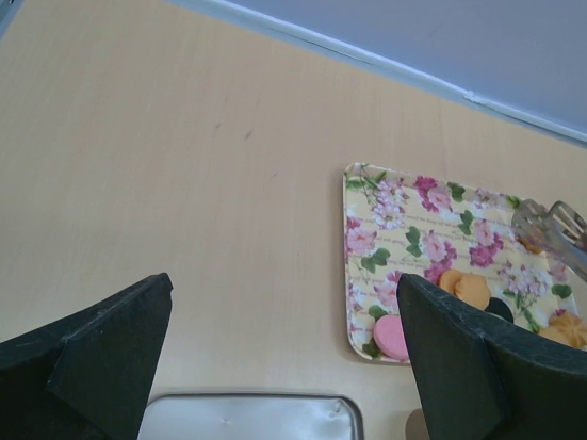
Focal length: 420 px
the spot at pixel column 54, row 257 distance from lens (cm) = 34
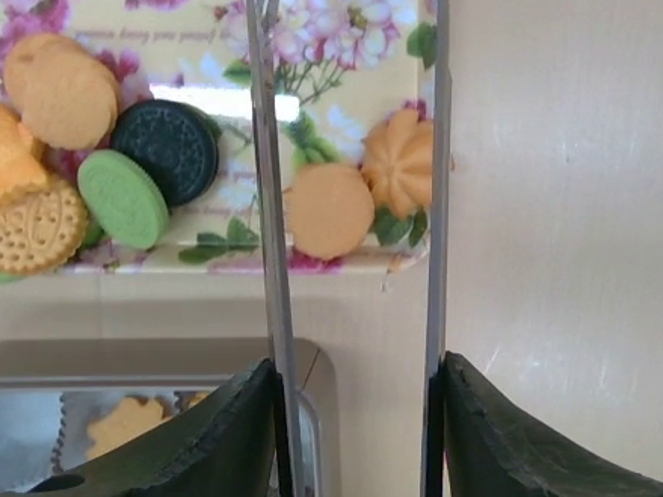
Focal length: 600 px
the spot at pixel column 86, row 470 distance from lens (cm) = 8
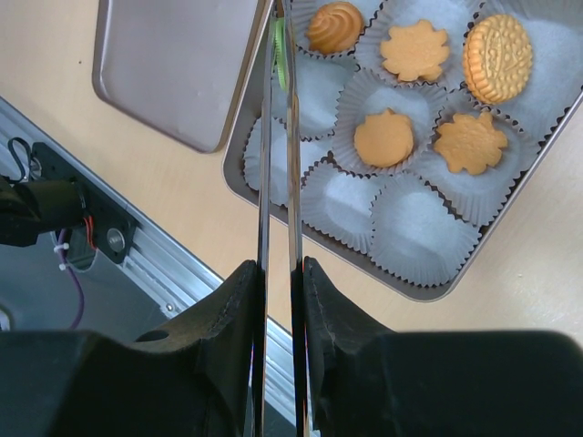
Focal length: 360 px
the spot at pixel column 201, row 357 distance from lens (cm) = 6
